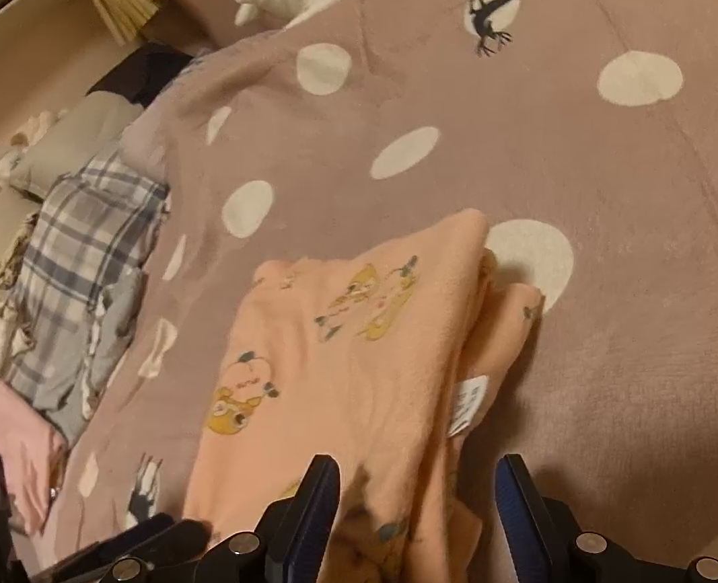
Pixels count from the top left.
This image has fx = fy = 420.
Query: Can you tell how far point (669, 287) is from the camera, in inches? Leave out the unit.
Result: 5.2
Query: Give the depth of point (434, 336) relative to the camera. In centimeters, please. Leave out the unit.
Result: 12.6
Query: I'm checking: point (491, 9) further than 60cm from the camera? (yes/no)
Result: No
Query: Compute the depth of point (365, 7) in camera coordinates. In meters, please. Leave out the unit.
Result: 0.406
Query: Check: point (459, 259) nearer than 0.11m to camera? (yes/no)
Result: No
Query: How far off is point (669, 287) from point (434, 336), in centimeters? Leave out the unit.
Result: 10.2
